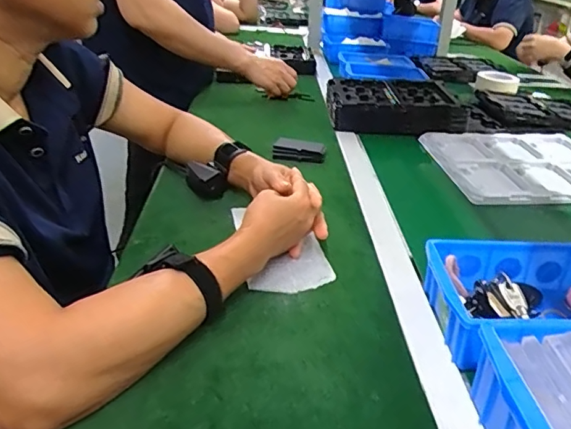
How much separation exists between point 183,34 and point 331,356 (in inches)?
31.87

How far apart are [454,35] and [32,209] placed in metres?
1.566

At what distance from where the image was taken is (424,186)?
1277 mm

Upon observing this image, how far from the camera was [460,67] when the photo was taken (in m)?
1.542

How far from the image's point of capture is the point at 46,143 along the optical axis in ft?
1.932

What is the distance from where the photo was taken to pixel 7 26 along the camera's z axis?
1.671 feet

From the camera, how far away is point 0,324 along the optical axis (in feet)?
1.195

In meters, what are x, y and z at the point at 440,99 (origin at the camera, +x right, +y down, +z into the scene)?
(0.333, -0.247, 1.028)

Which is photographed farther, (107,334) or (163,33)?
(163,33)

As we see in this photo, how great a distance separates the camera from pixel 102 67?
737 millimetres

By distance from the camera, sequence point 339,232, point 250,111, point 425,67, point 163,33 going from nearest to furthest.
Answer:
point 339,232
point 163,33
point 250,111
point 425,67

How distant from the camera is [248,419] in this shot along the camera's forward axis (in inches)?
15.60

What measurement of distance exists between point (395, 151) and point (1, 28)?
2.995 ft

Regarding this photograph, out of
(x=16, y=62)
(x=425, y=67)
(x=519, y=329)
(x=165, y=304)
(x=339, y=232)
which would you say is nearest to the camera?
(x=519, y=329)

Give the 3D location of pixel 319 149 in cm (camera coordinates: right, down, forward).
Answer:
(6.1, -11.4, 85.8)

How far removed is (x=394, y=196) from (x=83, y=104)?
821mm

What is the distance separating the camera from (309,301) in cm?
53.0

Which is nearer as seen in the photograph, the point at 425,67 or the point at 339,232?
the point at 339,232

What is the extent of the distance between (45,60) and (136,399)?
0.388m

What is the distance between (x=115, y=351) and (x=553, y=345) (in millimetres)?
334

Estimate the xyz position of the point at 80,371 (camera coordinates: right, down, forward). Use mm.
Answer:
(-147, 113, 378)

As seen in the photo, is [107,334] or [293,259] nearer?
[107,334]

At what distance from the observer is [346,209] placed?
69.8 cm
